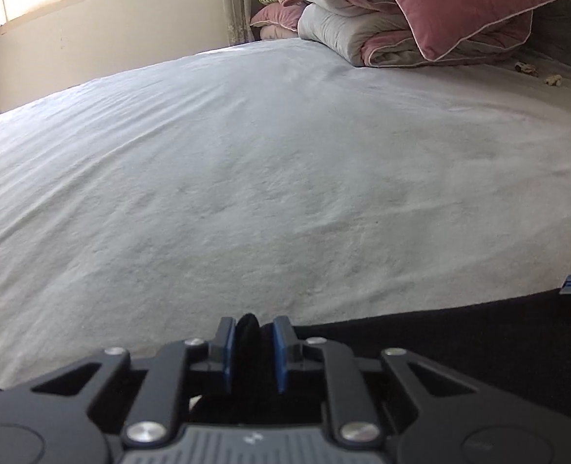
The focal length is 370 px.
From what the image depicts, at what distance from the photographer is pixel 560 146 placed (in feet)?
0.99

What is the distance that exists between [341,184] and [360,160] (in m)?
0.04

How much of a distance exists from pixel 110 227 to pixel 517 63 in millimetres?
800

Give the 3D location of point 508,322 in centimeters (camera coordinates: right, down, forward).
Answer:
(10.2, 4.0, 14.0)

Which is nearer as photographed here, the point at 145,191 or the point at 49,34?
the point at 145,191

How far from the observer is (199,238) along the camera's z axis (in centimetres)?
23.1

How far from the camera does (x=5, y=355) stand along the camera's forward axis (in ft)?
0.50

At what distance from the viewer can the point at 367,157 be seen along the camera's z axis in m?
0.30

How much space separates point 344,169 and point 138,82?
26.63 inches

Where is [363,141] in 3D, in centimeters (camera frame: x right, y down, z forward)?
(7.4, -8.5, 33.3)

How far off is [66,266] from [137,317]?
86 mm

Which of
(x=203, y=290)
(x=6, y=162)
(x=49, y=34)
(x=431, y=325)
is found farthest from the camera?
(x=49, y=34)

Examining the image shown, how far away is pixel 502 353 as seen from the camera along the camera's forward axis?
0.13 metres

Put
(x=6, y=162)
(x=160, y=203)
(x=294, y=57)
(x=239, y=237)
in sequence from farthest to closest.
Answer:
1. (x=294, y=57)
2. (x=6, y=162)
3. (x=160, y=203)
4. (x=239, y=237)

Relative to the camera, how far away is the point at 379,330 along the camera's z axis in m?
0.14

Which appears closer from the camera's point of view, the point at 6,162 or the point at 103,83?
the point at 6,162

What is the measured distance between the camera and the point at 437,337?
0.14m

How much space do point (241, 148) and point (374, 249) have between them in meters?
0.19

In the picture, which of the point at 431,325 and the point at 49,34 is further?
the point at 49,34

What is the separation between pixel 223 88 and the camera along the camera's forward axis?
580 mm

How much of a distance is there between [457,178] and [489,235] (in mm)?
75

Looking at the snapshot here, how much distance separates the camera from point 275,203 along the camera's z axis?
25.8 centimetres

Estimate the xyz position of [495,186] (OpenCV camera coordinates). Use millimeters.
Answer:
(166, -36, 252)
